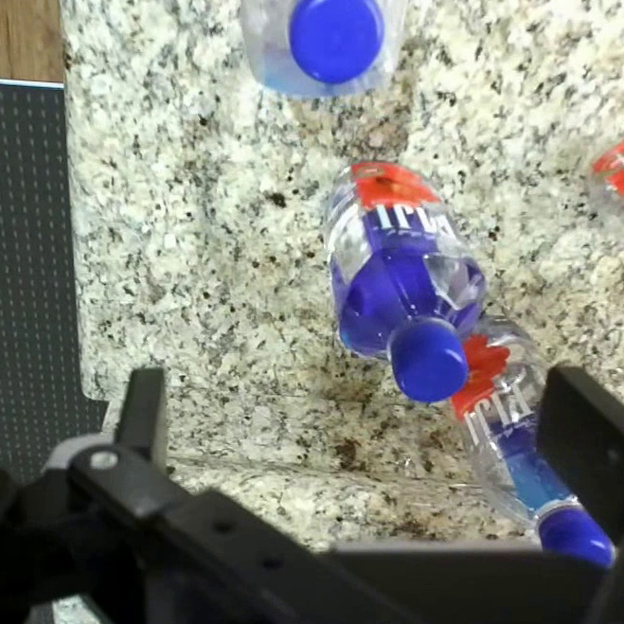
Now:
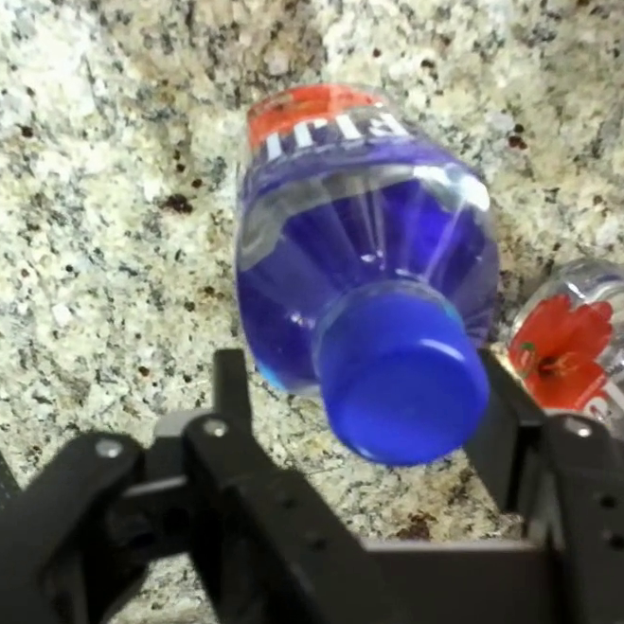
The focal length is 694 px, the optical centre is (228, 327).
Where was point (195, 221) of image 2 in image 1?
[283, 213]
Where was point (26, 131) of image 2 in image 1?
[202, 121]
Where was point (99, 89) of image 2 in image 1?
[262, 114]
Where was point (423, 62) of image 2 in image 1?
[459, 172]
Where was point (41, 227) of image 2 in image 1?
[183, 182]
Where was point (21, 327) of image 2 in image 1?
[138, 240]
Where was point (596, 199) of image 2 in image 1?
[522, 284]
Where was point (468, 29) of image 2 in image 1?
[492, 163]
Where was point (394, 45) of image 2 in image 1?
[447, 156]
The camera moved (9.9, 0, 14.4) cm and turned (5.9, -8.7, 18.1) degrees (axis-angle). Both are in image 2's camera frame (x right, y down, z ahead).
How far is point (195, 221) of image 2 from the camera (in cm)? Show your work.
Match in image 1: (283, 213)
Lens distortion: small
Without the rotation = (283, 213) rotated by (-5.9, 8.7, -18.1) degrees = (360, 255)
Disparity in x = 360 - 195 = 165 px
Pixels from centre = 360 - 228 = 132 px
Depth = (focal length * move right - pixels from centre * move ahead) / disparity = (694 * 9.9 - 132 * 14.4) / 165 = (6870.6 - 1900.8) / 165 = 4969.8 / 165 = 30.1 cm
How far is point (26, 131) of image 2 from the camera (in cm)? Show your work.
Match in image 1: (202, 121)
Lens distortion: small
Without the rotation = (202, 121) rotated by (-5.9, 8.7, -18.1) degrees = (255, 197)
Disparity in x = 255 - 26 = 229 px
Pixels from centre = 255 - 228 = 27 px
Depth = (focal length * move right - pixels from centre * move ahead) / disparity = (694 * 9.9 - 27 * 14.4) / 229 = (6870.6 - 388.8) / 229 = 6481.8 / 229 = 28.3 cm
